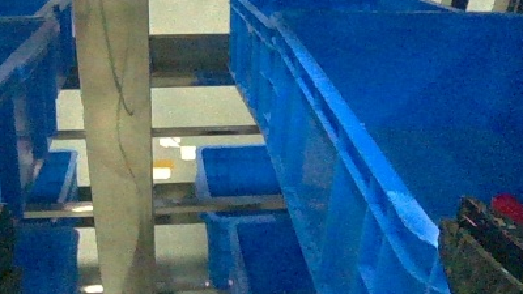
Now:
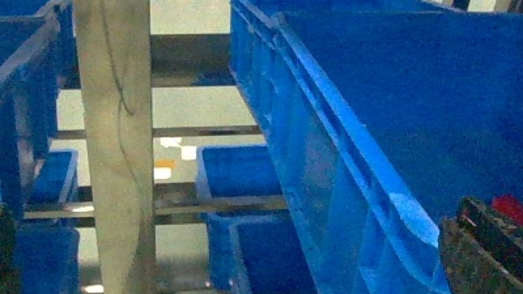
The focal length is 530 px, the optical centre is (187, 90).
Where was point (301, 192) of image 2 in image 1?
[300, 192]
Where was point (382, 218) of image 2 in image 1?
[381, 217]
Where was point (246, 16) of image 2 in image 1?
[245, 16]
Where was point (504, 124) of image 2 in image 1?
[502, 124]
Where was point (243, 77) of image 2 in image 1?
[242, 77]
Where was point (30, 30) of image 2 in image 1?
[30, 30]
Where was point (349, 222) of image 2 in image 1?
[348, 221]
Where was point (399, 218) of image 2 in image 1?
[398, 218]
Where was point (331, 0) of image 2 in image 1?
[330, 0]
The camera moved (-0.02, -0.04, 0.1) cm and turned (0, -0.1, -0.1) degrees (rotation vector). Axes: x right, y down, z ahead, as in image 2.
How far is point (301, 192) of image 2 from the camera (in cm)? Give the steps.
Match in image 1: (300, 192)
Lens distortion: small
Without the rotation = (300, 192) rotated by (0, 0.1, 0.1) degrees = (301, 192)
Disparity in x = 301 − 301 = 0 px, too small to triangulate
Depth ≈ 52.0 cm
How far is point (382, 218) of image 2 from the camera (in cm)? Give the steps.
Match in image 1: (381, 217)
Lens distortion: small
Without the rotation = (381, 217) rotated by (0, 0.1, 0.1) degrees = (382, 217)
Disparity in y = 217 − 218 = -1 px, too small to triangulate
Depth ≈ 30.3 cm
